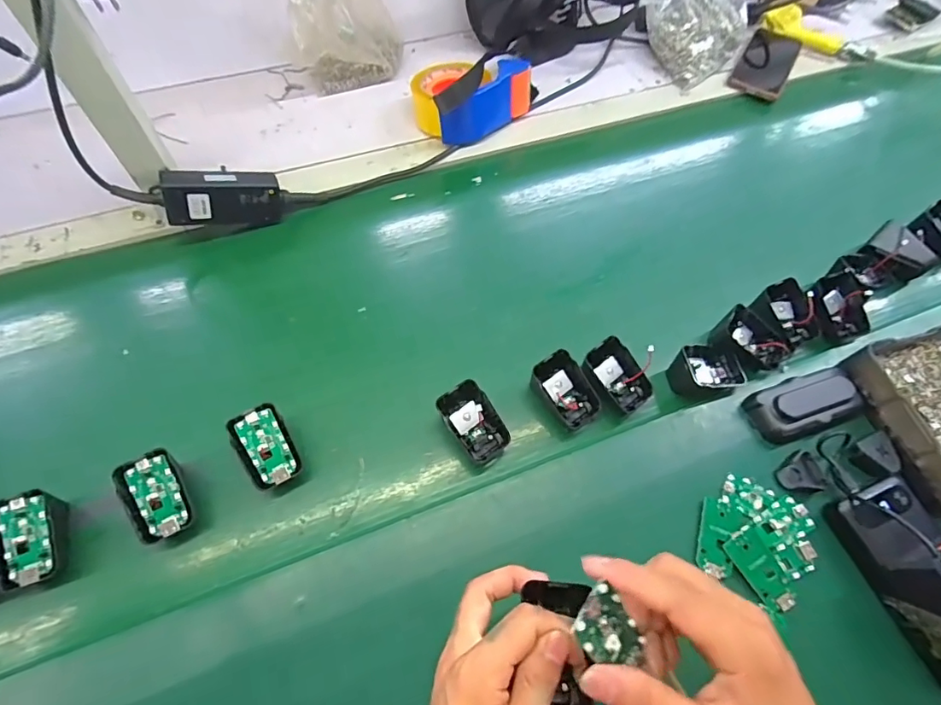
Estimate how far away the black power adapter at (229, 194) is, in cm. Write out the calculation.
Edge pixels: (161, 197), (282, 198)
True size ≈ 13.3 cm
Size in the image = √((282 − 161)² + (198 − 197)²) = 121 px
Focal length ≈ 480 px
Depth = focal length × true size ÷ size in the image = 480 × 13.3 ÷ 121 = 52.8 cm
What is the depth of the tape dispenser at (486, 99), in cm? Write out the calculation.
Edge pixels: (412, 100), (532, 100)
True size ≈ 16.1 cm
Size in the image = 532 − 412 = 120 px
Depth = focal length × true size ÷ size in the image = 480 × 16.1 ÷ 120 = 64.4 cm
